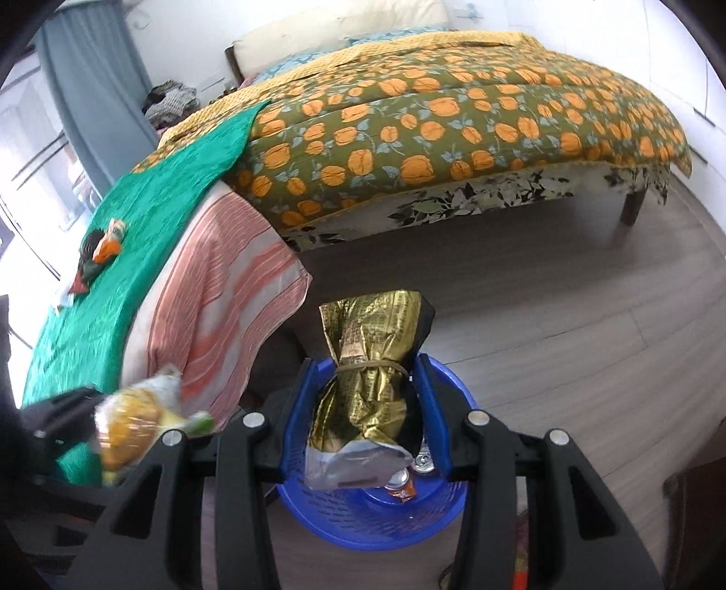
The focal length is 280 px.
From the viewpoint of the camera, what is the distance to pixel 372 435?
0.09 m

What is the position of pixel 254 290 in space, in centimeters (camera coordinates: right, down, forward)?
(-16.7, -1.4, 40.5)

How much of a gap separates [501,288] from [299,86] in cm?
80.4

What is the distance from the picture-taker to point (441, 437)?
72mm

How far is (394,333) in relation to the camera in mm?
116

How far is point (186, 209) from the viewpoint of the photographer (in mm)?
252

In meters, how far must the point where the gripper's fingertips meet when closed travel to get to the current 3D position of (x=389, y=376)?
0.03

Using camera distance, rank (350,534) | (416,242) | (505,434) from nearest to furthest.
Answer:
(505,434)
(350,534)
(416,242)

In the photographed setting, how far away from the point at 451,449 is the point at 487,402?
0.52 m

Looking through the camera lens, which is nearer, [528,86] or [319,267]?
[528,86]

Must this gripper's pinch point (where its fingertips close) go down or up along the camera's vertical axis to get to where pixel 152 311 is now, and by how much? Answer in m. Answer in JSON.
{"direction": "up", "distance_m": 0.027}

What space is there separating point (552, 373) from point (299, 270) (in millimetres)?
571

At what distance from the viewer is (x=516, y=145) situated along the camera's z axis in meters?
0.35

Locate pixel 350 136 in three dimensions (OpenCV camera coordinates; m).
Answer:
(-0.020, -0.266, 0.399)

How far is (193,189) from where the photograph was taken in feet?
1.01

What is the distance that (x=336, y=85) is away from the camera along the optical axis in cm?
45.4

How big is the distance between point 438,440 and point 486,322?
1.929ft

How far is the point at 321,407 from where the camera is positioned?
0.10m

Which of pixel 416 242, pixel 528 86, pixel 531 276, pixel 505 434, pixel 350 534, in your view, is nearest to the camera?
pixel 505 434

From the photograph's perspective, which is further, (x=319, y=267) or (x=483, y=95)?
(x=319, y=267)

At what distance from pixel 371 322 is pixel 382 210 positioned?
0.48 metres

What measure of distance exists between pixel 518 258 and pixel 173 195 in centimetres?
79.2

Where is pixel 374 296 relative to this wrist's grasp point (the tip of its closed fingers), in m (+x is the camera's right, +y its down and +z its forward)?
(0.004, -0.038, 0.002)

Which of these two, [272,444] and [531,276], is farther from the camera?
[531,276]

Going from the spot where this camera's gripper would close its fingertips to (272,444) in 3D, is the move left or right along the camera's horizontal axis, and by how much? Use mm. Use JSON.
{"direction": "left", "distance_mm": 27}

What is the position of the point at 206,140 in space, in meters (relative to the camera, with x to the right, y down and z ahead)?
(-0.351, -0.356, 0.478)

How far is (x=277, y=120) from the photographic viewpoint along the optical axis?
427 mm
